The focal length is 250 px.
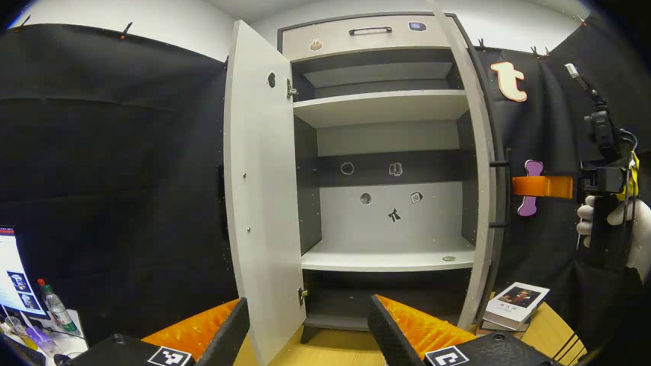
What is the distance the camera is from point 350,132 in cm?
75.7

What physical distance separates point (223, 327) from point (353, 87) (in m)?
0.80

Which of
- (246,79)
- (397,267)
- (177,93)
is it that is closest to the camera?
(246,79)

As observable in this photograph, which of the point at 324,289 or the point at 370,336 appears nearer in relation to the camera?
the point at 370,336

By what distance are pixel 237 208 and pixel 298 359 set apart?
1.724 ft

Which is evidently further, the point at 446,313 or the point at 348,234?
the point at 348,234

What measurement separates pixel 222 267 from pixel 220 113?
2.830 ft

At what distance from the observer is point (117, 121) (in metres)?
0.61

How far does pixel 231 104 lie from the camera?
321 millimetres

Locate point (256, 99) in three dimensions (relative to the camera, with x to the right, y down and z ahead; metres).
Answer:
(-0.118, -0.165, 0.392)

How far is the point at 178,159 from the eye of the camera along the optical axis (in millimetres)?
880

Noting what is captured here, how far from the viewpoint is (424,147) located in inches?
27.85

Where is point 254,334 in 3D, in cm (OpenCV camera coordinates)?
(-11.5, 28.2, 31.9)

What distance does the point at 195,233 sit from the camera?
3.048ft

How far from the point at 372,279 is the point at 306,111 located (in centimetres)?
61.7

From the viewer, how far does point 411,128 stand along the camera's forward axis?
2.342 ft

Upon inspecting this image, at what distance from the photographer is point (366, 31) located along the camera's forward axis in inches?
19.73

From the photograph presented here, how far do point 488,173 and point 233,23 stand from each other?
7.286 ft

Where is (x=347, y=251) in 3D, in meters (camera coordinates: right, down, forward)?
(0.061, 0.209, 0.633)

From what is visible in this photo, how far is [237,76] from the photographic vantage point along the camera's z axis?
33.5 cm

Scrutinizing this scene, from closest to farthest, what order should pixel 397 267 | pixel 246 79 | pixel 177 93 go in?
pixel 246 79
pixel 397 267
pixel 177 93

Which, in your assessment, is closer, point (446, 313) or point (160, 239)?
point (446, 313)

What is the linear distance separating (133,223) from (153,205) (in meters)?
0.12
